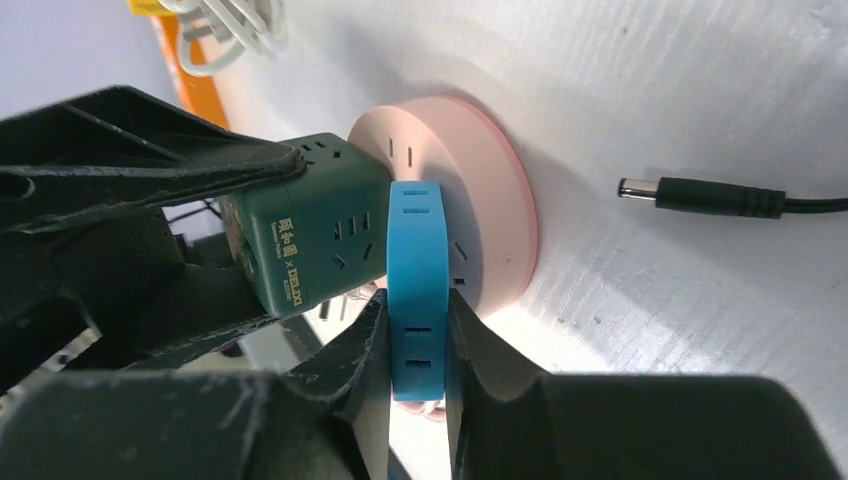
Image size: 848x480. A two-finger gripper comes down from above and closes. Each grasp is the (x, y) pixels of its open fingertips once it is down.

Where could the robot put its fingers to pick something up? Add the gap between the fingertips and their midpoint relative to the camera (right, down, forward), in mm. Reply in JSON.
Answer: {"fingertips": [[688, 245], [716, 130]], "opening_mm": 31, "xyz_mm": [70, -13, 109]}

